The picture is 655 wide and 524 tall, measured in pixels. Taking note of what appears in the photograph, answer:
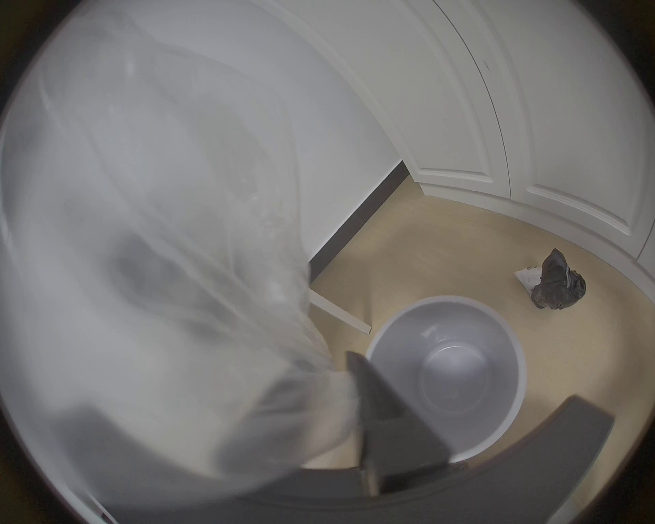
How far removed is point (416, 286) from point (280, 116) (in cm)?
80.2

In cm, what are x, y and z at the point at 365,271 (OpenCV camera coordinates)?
(15.6, 3.4, 72.3)

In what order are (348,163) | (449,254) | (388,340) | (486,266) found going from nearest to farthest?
(388,340)
(486,266)
(449,254)
(348,163)

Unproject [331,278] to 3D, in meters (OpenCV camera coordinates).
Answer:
(0.020, 0.075, 0.850)

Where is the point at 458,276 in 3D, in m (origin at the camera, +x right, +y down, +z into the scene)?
(0.380, 0.040, 0.438)

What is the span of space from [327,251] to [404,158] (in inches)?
21.61

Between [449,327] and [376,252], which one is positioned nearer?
[449,327]

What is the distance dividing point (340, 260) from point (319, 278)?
0.493 feet

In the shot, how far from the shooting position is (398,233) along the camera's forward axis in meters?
0.698

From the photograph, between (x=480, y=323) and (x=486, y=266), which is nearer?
(x=480, y=323)

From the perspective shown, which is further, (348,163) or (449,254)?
(348,163)

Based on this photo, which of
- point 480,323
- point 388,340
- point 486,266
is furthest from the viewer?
point 486,266

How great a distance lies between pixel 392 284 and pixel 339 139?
64.3 cm

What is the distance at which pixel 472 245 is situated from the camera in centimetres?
44.6

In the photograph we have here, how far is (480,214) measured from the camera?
46.9 centimetres

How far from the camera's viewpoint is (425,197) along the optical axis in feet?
2.271

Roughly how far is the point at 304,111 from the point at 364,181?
41.7 centimetres

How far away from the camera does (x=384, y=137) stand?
2.388 ft

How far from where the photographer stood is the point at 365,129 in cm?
68.6

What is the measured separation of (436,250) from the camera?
1.752ft

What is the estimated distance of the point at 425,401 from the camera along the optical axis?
1.026 feet

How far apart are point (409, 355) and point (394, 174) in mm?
849

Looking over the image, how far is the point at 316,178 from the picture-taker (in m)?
0.721
